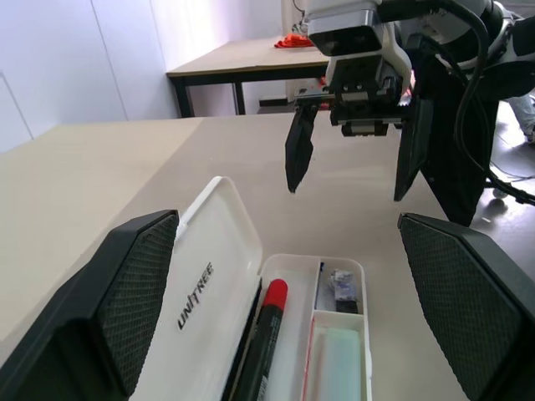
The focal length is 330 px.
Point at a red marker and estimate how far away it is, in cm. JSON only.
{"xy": [255, 372], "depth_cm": 20.3}
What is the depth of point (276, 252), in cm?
31.9
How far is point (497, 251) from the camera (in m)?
0.069
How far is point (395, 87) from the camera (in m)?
0.241
